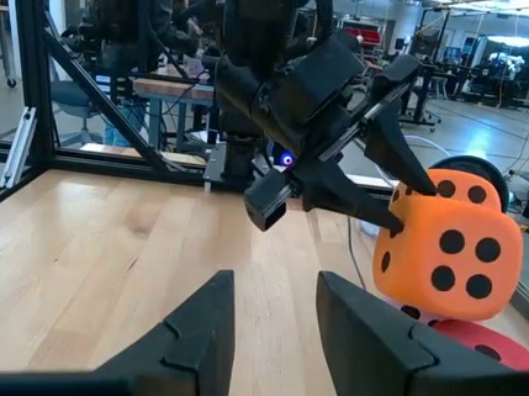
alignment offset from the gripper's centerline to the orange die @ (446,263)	right by 14.5 centimetres; down by 8.2 centimetres
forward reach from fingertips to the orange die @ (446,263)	17.8 centimetres
